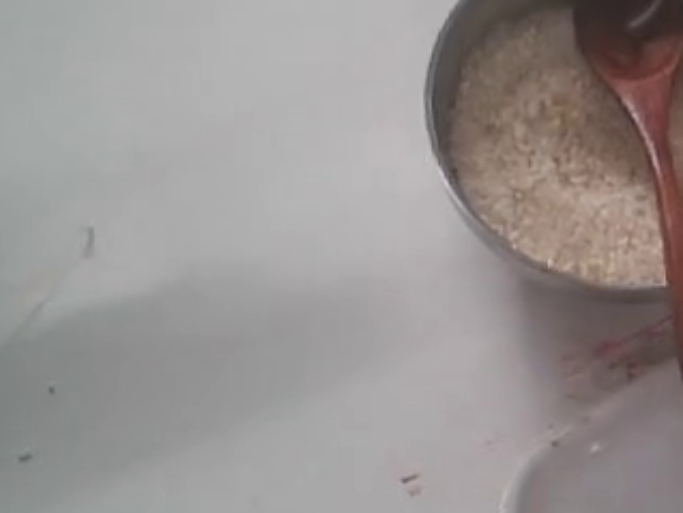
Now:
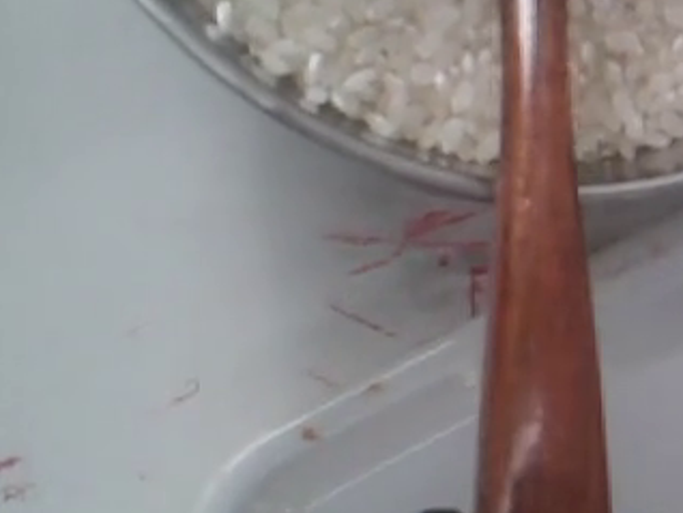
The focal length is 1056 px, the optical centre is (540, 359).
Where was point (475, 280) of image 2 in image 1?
[629, 370]
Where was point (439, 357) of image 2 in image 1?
[614, 411]
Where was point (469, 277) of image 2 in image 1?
[626, 370]
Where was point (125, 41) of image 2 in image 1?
[457, 282]
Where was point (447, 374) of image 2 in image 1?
[619, 419]
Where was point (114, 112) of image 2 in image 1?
[453, 313]
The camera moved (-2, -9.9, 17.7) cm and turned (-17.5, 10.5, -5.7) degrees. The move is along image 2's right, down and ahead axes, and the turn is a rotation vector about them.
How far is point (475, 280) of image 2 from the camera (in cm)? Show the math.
In image 1: (629, 370)
Lens distortion: small
Without the rotation = (629, 370) rotated by (17.5, -10.5, 5.7) degrees = (448, 37)
Parallax in y = 37 - 280 = -243 px
Pixels from centre = 37 - 359 = -322 px
Depth = (focal length * move down - pixels from centre * move ahead) / parallax = (1056 * (-9.9) - (-322) * 17.7) / (-243) = (-10454.4 - (-5699.4)) / (-243) = -4755 / (-243) = 19.6 cm
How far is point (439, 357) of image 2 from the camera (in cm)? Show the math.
In image 1: (614, 411)
Lens distortion: small
Without the rotation = (614, 411) rotated by (17.5, -10.5, 5.7) degrees = (429, 79)
Parallax in y = 79 - 357 = -278 px
Pixels from centre = 79 - 359 = -280 px
Depth = (focal length * move down - pixels from centre * move ahead) / parallax = (1056 * (-9.9) - (-280) * 17.7) / (-278) = (-10454.4 - (-4956)) / (-278) = -5498.4 / (-278) = 19.8 cm
